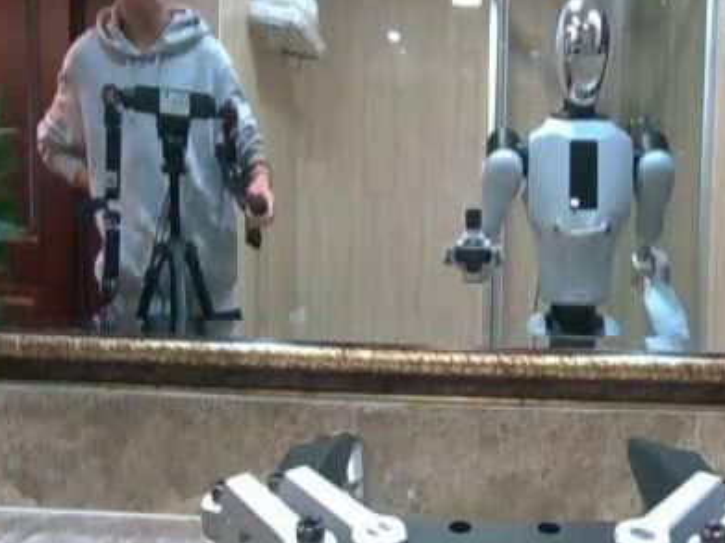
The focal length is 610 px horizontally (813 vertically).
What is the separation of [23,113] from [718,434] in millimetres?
1766

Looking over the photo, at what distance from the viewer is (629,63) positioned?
1.383 metres

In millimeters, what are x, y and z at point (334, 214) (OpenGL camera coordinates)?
(-57, 104, -1478)

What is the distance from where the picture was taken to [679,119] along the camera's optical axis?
1.287 meters

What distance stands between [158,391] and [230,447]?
6.5 cm

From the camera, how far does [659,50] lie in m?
1.378

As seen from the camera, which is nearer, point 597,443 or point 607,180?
point 597,443

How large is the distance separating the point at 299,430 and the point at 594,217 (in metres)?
0.521

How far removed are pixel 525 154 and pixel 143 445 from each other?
23.52 inches

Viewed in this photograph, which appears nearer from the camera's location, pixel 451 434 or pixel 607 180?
pixel 451 434

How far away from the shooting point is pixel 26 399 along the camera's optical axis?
0.503 m

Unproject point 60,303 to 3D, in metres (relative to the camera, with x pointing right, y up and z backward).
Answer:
(-0.753, -0.059, -1.685)

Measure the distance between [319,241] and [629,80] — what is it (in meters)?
0.812

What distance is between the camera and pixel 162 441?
1.595 feet

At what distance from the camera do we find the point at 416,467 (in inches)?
17.92

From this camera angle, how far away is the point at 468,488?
448mm

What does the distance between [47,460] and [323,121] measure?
2122 mm

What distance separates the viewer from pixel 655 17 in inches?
54.29

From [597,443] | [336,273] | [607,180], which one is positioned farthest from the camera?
[336,273]

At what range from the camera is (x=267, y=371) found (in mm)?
475

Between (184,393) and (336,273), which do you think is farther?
(336,273)

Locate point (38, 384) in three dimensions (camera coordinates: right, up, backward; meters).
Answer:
(-0.240, -0.064, -0.503)

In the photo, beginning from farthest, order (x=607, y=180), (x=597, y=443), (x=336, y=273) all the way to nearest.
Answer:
(x=336, y=273) → (x=607, y=180) → (x=597, y=443)
